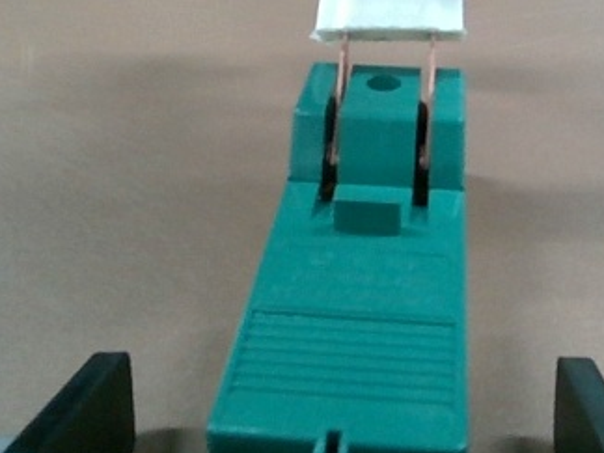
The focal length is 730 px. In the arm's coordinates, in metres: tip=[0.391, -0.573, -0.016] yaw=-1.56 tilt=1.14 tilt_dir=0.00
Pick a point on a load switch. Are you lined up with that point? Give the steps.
Load switch: at (351, 302)
Where the gripper would land if lowered vertically: (346, 398)
Error right in the picture: about 0.002 m
Error up in the picture: about -0.007 m (measured parallel to the ground, though from here the point appears above the landing spot)
Picture right, in the arm's axes = (cos(yaw), sin(yaw)) = (cos(-1.56), sin(-1.56)) = (0.011, -1.000)
Picture up, in the arm's axes = (-sin(yaw), cos(yaw)) = (1.000, 0.011)
Move = error right * picture right + error up * picture up = 0.002 * (0.011, -1.000) + (-0.007) * (1.000, 0.011) = (-0.007, -0.002) m
Target = tip + move = (0.391, -0.573) + (-0.007, -0.002) = (0.384, -0.575) m
Distance to move = sqrt((-0.007)^2 + (-0.002)^2) = 0.007 m
Lined up (within 0.02 m)? 0.007 < 0.02, so yes
